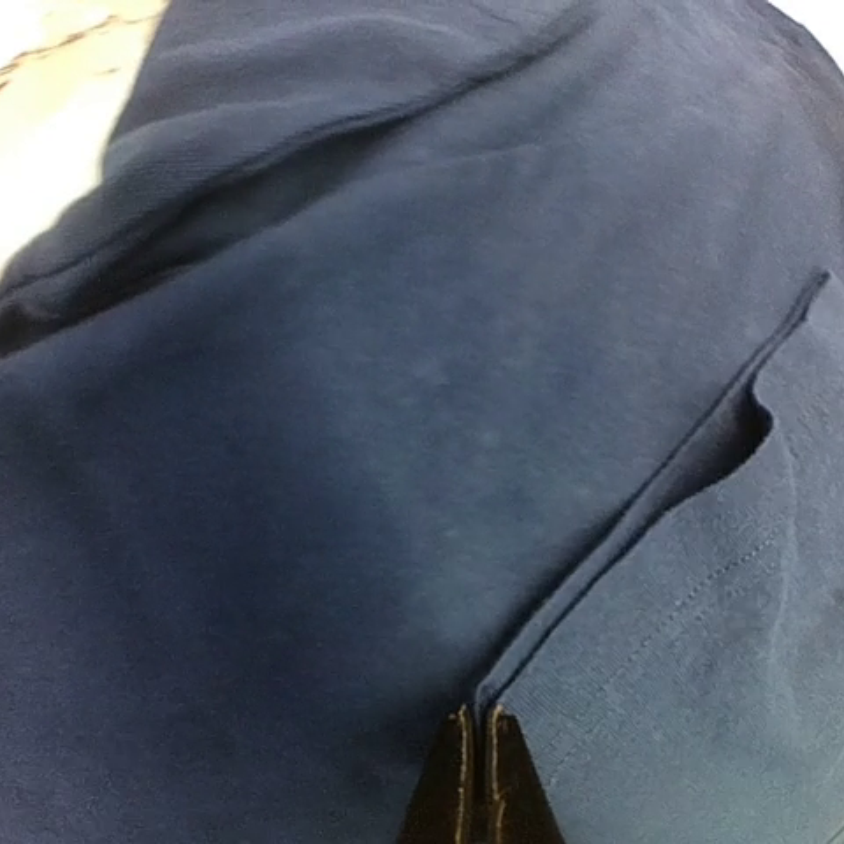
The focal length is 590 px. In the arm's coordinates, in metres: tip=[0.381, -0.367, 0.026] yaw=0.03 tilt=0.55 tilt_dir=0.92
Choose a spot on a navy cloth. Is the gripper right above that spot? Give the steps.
Navy cloth: at (473, 350)
Spot straight below the gripper: (455, 711)
Offset right in the picture ~ 0.005 m
Offset up in the picture ~ 0.068 m
Picture right, in the arm's axes = (cos(yaw), sin(yaw)) = (cos(0.03), sin(0.03)) = (1.000, 0.030)
Picture up, in the arm's axes = (-sin(yaw), cos(yaw)) = (-0.030, 1.000)
Move = offset right * picture right + offset up * picture up = 0.005 * (1.000, 0.030) + 0.068 * (-0.030, 1.000) = (0.003, 0.068) m
New position = tip + move = (0.381, -0.367) + (0.003, 0.068) = (0.384, -0.299) m
Length of the move = sqrt(0.003**2 + 0.068**2) = 0.068 m
Lined up (within 0.02 m)? 0.068 >= 0.02, so no
